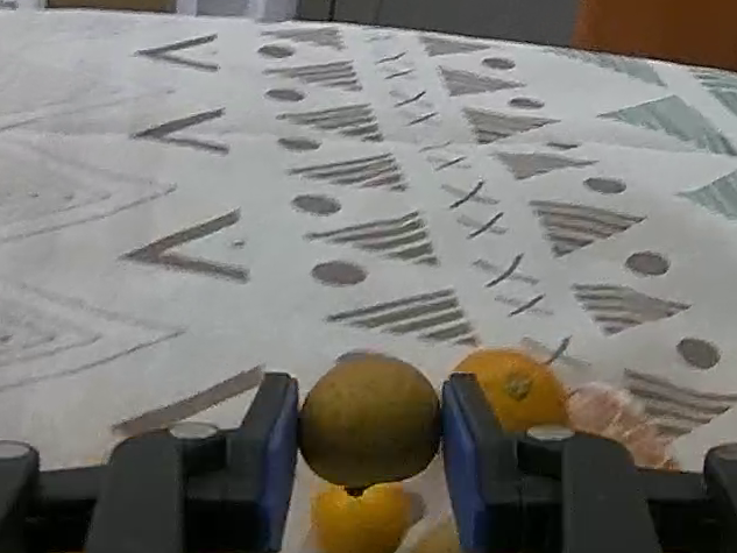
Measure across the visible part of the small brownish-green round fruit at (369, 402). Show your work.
True span ≈ 2.2 cm
Opposite edges: (369, 354), (369, 486)
Span in pixels = 486 - 354 = 132 px
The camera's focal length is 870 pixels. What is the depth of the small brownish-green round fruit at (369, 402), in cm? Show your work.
Depth = focal length × true span / span in pixels = 870 × 2.2 / 132 = 14.5 cm
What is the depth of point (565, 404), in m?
0.233
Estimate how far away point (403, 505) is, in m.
0.209
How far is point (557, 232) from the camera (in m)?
0.341
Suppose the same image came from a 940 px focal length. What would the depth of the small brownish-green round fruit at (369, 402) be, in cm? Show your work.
Depth = focal length × true span / span in pixels = 940 × 2.2 / 132 = 15.7 cm
